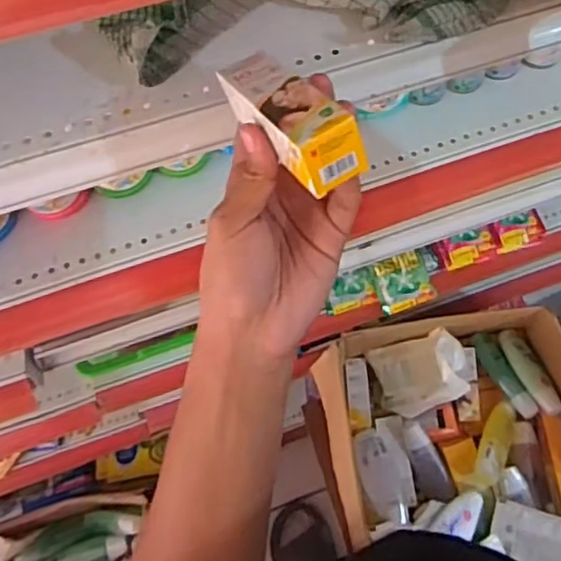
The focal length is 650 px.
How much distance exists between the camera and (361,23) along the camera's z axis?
40.0cm

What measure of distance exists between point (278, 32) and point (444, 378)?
653 millimetres

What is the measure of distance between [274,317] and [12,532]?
3.323ft

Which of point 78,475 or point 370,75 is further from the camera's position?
point 78,475

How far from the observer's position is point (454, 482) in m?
0.968

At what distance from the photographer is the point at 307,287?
353 millimetres

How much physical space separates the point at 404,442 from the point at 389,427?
3.1 cm

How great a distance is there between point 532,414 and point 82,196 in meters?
0.720

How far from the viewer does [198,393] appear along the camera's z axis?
375mm

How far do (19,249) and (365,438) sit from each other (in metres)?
0.613

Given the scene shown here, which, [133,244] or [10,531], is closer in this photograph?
[133,244]

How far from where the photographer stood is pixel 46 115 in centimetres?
41.1

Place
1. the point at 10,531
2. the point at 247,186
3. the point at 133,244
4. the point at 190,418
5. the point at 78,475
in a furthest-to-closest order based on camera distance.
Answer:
the point at 78,475, the point at 10,531, the point at 133,244, the point at 190,418, the point at 247,186

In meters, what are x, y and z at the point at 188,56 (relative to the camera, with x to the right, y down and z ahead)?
(-0.060, -0.149, 0.413)

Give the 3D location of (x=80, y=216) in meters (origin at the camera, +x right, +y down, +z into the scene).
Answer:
(-0.163, -0.058, 0.550)

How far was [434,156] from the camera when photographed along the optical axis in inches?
21.21

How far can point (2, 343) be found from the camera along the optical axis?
57.0 centimetres

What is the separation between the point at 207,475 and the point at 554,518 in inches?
26.22

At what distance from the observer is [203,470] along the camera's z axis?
0.380 metres

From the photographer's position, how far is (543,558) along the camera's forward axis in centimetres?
86.2

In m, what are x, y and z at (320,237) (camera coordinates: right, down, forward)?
(0.023, -0.026, 0.354)

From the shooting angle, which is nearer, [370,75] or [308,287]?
[308,287]

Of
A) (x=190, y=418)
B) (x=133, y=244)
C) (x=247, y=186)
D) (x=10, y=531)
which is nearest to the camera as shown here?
(x=247, y=186)
